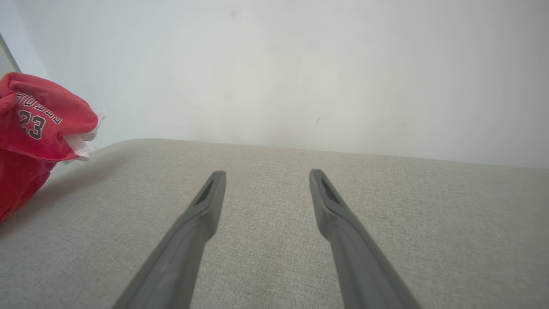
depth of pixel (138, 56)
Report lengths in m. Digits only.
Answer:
0.602
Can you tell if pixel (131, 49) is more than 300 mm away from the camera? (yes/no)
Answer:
yes
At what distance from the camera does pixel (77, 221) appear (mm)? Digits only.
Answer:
243
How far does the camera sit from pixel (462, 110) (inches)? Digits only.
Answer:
14.5
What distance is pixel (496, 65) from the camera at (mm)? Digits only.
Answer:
321
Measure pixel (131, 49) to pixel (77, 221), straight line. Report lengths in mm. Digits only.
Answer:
551
